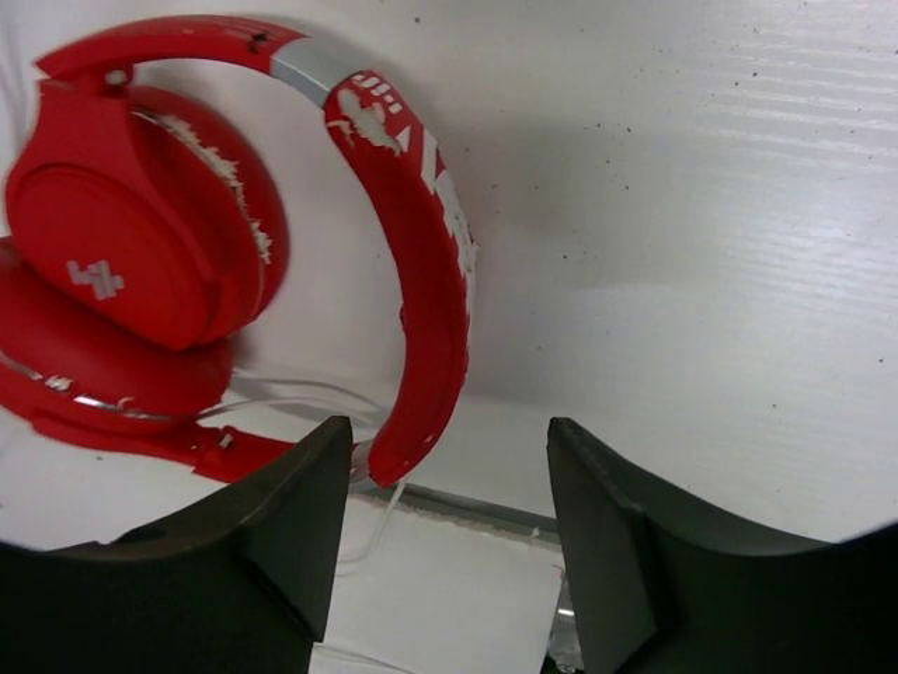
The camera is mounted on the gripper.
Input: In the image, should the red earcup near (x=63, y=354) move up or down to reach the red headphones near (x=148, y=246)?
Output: up
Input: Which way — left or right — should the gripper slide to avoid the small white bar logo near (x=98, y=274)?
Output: right
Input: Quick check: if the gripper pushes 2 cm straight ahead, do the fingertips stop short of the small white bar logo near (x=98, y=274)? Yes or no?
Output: yes
